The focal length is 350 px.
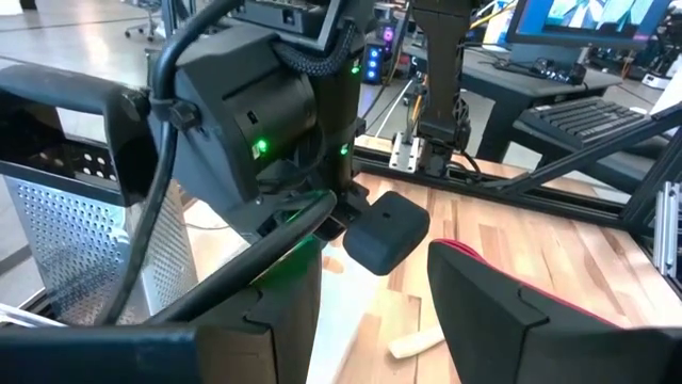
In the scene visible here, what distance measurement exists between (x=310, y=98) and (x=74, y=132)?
7.60 inches

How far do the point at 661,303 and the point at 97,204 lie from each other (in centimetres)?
66.0

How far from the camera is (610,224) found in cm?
61.3

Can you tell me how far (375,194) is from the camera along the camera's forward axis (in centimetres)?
60.5

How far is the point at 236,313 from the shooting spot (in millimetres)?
63

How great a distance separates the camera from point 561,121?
2.648ft

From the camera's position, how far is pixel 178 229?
0.29 meters

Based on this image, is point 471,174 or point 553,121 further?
point 553,121

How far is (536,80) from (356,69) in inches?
36.99

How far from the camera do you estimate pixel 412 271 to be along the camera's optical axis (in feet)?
1.51

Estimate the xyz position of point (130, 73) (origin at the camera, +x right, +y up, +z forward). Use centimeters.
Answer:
(-198.4, 113.4, 317.7)

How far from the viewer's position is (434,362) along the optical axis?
0.35 m

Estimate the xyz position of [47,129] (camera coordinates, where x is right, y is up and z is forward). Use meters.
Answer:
(-0.214, 0.047, 0.246)

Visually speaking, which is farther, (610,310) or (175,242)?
(610,310)

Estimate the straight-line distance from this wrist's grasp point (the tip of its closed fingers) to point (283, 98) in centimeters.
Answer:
8.9

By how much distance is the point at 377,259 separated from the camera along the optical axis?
0.24 meters

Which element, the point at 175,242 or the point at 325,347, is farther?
the point at 325,347

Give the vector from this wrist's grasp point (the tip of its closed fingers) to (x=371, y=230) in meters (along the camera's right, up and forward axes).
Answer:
(0.010, -0.007, 0.144)

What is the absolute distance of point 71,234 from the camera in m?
0.26

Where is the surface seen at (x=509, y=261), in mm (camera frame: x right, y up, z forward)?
(241, -97, 500)

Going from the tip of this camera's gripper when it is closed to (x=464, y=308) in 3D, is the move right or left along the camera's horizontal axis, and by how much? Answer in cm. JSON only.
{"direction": "right", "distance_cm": 1.8}

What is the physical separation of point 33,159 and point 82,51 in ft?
14.27

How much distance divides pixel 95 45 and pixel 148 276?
15.253ft

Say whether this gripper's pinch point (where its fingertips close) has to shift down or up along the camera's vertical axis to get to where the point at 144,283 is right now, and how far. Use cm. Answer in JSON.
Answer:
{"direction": "down", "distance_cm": 5.0}

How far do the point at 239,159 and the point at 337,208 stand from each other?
13.0 cm

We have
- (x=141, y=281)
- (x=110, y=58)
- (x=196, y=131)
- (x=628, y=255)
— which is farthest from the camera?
(x=110, y=58)

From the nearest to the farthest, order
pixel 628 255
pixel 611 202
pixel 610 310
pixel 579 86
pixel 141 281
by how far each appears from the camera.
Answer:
pixel 141 281, pixel 610 310, pixel 628 255, pixel 611 202, pixel 579 86
